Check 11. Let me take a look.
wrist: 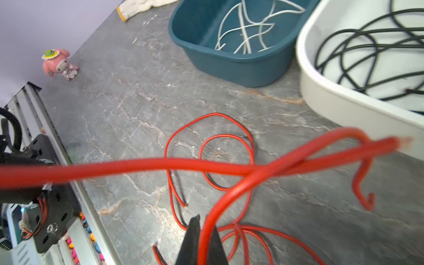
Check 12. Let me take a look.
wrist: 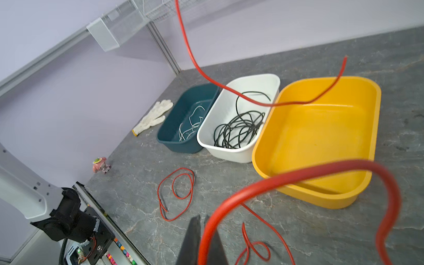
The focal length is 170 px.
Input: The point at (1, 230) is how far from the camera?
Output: roughly 540mm
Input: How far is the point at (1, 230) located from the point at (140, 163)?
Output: roughly 495mm
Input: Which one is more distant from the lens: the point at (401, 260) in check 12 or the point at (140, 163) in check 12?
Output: the point at (140, 163) in check 12
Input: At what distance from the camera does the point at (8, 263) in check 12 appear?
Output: roughly 555mm
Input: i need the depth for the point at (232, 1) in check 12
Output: roughly 633mm
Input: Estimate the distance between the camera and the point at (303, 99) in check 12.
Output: roughly 425mm
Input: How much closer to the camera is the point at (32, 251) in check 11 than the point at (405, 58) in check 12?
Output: 170mm
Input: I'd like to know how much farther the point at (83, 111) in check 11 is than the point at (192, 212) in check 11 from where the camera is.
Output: roughly 121mm
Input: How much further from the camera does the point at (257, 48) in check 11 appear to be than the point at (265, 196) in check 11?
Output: roughly 64mm
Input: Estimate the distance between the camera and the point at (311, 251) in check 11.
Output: roughly 157mm
